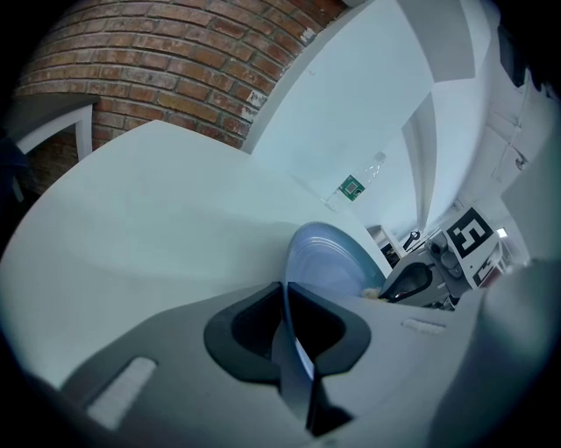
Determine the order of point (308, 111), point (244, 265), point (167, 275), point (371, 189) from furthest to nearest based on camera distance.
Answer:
point (371, 189) > point (308, 111) > point (244, 265) > point (167, 275)

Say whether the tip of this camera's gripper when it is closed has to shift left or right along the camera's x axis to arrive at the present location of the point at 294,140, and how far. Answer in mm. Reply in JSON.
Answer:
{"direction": "right", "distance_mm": 28}

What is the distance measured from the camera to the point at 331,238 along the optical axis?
0.205 meters

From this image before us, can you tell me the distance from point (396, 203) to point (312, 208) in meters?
1.457

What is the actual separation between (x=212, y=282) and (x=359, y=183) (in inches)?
15.99

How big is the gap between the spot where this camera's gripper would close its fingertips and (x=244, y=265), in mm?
46

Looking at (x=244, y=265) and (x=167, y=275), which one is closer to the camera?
(x=167, y=275)

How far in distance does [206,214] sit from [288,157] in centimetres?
31.3

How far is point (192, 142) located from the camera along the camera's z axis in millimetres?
210

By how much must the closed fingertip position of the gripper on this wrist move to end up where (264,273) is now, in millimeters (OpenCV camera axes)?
(-25, -1, 15)

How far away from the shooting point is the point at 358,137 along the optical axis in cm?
35.5

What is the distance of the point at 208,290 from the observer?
85 mm

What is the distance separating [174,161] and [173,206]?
92 mm

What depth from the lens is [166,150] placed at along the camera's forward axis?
152mm

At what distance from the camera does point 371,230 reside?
58.42 inches

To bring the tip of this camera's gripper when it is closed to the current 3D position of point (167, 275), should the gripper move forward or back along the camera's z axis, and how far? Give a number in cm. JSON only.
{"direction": "back", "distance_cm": 3.6}

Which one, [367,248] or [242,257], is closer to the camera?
[242,257]

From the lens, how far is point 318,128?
31.5 cm

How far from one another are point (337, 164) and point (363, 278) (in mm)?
373

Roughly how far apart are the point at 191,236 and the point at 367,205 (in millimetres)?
1242

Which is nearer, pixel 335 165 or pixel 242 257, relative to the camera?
pixel 242 257

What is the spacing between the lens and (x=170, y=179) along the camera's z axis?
4.99 inches

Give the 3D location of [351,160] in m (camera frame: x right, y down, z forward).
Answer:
(0.247, -0.217, 0.417)

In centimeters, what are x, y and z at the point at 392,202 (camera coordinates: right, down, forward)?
(113.8, -19.1, 112.5)

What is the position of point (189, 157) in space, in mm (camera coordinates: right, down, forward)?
(-149, -104, 176)

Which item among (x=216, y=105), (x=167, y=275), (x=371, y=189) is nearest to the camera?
(x=167, y=275)

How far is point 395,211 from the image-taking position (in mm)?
1294
